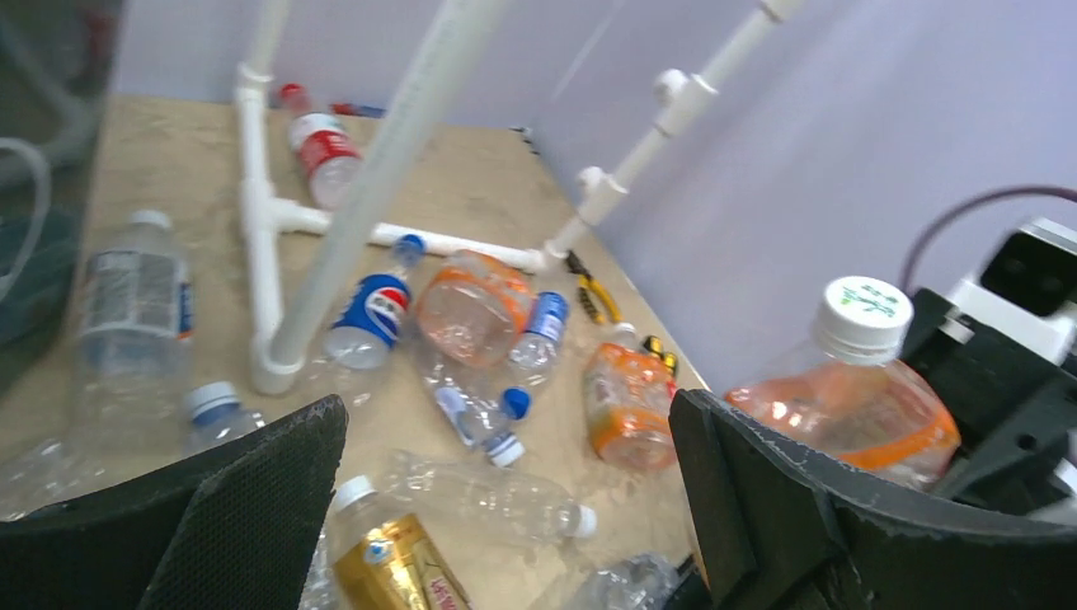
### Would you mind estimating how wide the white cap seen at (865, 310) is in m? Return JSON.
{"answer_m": 0.030}

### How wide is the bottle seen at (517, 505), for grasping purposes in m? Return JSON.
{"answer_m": 0.055}

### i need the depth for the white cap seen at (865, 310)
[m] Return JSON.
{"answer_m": 0.187}

